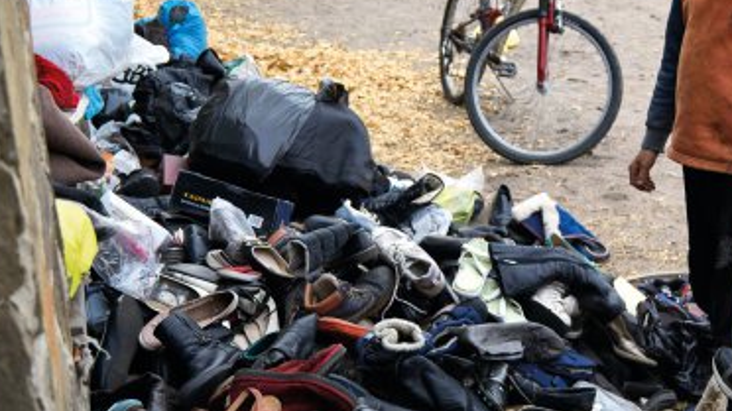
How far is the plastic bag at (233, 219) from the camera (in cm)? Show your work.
Edges: (208, 231), (255, 231)
Real span across the view ≈ 18.0 cm
Span in pixels = 255 - 208 = 47 px
Focal length ≈ 1190 px
Distance = focal length × real span / span in pixels = 1190 × 18.0 / 47 = 455.7 cm
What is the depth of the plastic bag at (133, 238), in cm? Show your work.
Edges: (88, 211), (162, 264)
Real span across the view ≈ 32.1 cm
Span in pixels = √((162 - 88)² + (264 - 211)²) = 91 px
Distance = focal length × real span / span in pixels = 1190 × 32.1 / 91 = 419.8 cm
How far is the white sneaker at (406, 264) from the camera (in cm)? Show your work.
Edges: (379, 226), (439, 294)
Real span across the view ≈ 33.7 cm
Span in pixels = √((439 - 379)² + (294 - 226)²) = 91 px
Distance = focal length × real span / span in pixels = 1190 × 33.7 / 91 = 440.7 cm
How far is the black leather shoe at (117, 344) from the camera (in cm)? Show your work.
Edges: (134, 298), (105, 393)
Real span across the view ≈ 30.9 cm
Span in pixels = √((134 - 105)² + (393 - 298)²) = 99 px
Distance = focal length × real span / span in pixels = 1190 × 30.9 / 99 = 371.4 cm
